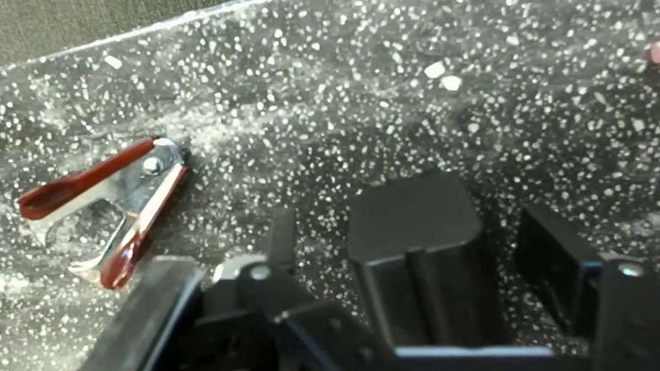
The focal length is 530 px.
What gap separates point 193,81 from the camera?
7.84 inches

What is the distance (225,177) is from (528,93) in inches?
4.65

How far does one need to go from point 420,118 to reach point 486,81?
2.6 cm

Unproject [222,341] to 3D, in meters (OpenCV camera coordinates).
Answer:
(-0.023, 0.033, 0.113)

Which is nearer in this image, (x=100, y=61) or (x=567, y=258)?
(x=567, y=258)

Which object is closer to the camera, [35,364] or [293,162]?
[293,162]

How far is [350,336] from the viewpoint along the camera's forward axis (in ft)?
0.31

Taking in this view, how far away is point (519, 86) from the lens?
18.9cm

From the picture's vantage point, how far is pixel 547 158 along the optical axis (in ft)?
0.64

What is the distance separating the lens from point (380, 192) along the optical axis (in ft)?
0.63

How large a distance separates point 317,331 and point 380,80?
119 mm

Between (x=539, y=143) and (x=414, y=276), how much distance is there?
8.0cm

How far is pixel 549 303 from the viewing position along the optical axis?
14.3 centimetres

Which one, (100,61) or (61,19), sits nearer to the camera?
(100,61)

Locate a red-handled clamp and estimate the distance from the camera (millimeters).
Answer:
(125, 198), 207 millimeters

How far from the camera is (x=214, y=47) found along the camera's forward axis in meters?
0.20

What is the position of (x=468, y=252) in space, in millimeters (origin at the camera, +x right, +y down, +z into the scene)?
(38, 19, 148)

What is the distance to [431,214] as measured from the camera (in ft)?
0.54
